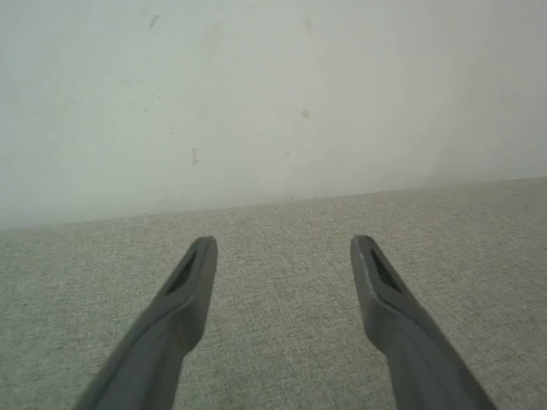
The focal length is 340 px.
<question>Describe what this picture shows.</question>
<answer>Two dark gripper fingers reach out over an empty, speckled grey-green surface, with a pale, lightly marked wall behind it.</answer>
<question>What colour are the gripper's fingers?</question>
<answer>Dark grey</answer>
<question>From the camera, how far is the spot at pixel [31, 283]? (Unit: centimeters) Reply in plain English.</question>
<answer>21.0 cm or so.</answer>
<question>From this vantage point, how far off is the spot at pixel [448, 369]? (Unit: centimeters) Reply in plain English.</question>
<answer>Estimated at 5.9 cm.</answer>
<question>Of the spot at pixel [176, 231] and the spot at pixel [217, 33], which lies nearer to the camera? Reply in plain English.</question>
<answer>I'd say the spot at pixel [176, 231].</answer>
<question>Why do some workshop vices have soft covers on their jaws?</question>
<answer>Soft covers keep the jaws from scratching or denting the piece being held.</answer>
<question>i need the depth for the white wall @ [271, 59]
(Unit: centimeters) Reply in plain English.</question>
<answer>I'd estimate 34.5 cm.</answer>
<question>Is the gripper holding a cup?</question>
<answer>No, it's holding nothing.</answer>
